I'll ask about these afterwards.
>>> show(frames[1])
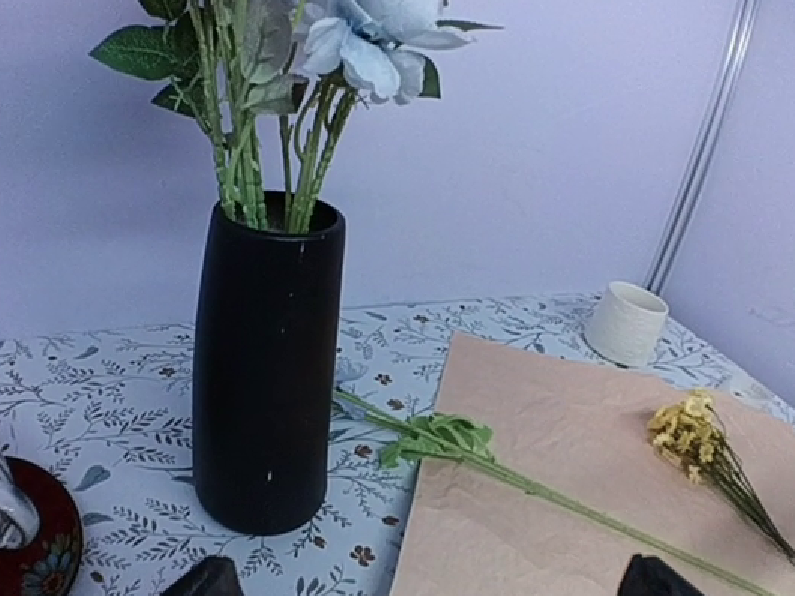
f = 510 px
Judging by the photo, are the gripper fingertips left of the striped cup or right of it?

right

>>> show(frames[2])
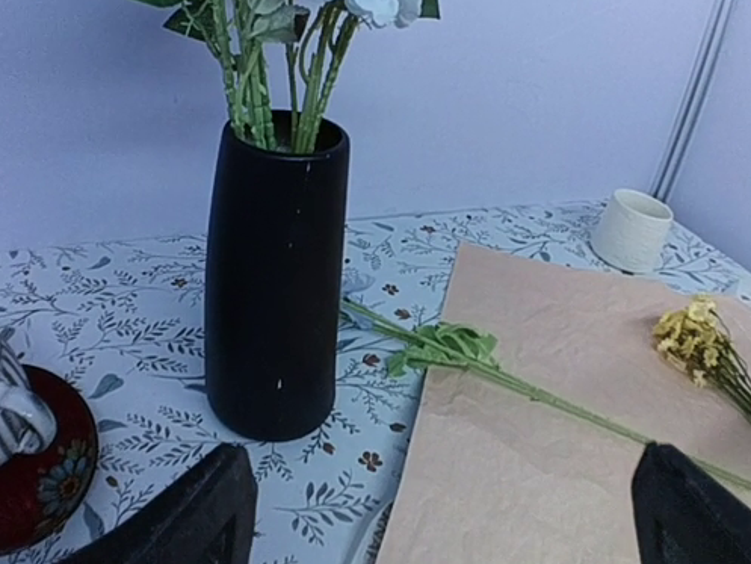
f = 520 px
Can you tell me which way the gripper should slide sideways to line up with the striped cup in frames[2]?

left

